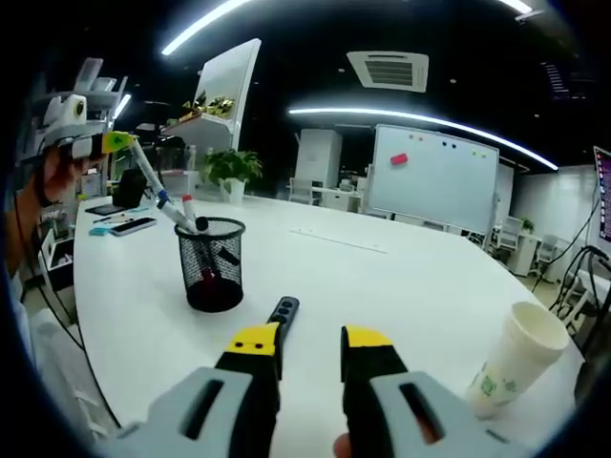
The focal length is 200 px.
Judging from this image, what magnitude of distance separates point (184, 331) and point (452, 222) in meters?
1.39

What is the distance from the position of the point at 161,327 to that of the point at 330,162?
5.97 m

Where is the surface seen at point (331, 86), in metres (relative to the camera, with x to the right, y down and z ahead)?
(0.302, -2.503, 2.862)

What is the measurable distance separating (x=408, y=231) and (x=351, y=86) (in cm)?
310.4

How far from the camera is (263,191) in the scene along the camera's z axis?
543.1cm

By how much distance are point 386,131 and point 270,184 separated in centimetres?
474.0

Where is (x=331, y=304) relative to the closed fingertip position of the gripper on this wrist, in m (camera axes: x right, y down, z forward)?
(0.012, 0.048, 0.134)

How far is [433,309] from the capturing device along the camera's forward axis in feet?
0.83

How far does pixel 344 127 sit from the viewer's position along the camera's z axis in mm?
5399

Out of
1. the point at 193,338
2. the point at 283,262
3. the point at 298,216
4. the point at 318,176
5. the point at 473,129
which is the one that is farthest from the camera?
the point at 318,176

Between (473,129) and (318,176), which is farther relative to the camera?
(318,176)

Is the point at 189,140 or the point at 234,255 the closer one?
the point at 234,255

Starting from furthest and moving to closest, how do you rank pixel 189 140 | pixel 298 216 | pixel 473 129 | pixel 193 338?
1. pixel 473 129
2. pixel 189 140
3. pixel 298 216
4. pixel 193 338

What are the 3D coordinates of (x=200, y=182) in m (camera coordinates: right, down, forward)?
(-0.703, -0.290, 1.082)

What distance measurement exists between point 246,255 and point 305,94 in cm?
397.0

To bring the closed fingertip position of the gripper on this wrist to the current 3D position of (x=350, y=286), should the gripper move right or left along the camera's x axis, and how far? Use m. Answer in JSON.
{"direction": "right", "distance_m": 0.048}

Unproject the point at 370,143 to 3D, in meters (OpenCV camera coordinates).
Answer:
(1.712, -2.607, 5.552)

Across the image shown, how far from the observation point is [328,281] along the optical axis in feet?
1.08

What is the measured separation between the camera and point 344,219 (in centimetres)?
92.4

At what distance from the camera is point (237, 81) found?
1148mm

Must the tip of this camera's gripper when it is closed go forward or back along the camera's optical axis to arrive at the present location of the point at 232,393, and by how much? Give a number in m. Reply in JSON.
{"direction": "back", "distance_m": 0.083}

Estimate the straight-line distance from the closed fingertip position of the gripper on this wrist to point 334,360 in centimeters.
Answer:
8.0

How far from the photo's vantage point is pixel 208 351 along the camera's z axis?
0.477 ft

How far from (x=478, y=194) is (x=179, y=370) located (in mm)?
1488

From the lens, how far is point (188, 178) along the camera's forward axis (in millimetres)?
1007

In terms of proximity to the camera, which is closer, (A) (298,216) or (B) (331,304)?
(B) (331,304)

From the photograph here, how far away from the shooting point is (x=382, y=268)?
15.90 inches
